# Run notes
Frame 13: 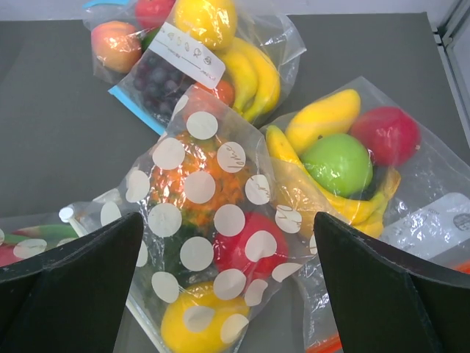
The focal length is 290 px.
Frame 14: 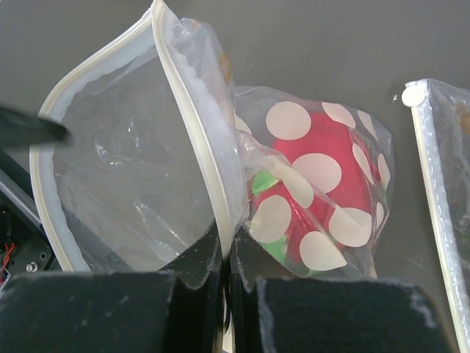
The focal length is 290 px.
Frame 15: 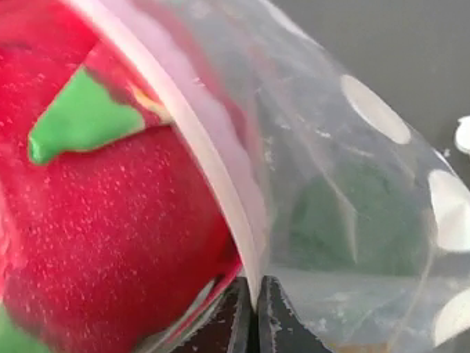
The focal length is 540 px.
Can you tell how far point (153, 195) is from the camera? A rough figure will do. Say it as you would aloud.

One hundred thirty-three millimetres.

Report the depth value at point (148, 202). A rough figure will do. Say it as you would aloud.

One hundred thirty-three millimetres.

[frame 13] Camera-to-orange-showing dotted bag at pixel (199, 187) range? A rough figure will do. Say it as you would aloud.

Two hundred sixty-five millimetres.

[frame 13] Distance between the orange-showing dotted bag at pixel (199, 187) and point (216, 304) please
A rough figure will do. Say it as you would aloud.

One hundred four millimetres.

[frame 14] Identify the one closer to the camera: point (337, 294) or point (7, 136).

Point (337, 294).

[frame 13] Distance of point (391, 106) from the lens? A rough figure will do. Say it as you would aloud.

Three hundred sixty-two millimetres.

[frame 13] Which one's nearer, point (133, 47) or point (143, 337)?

Point (143, 337).

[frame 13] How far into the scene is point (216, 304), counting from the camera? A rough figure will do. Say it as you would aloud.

Two hundred fifty-two millimetres.

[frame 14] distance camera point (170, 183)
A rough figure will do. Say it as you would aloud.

Three hundred thirty-five millimetres.

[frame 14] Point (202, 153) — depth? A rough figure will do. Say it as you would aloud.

One hundred ten millimetres.

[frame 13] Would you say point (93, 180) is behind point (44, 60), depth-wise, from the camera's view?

No.

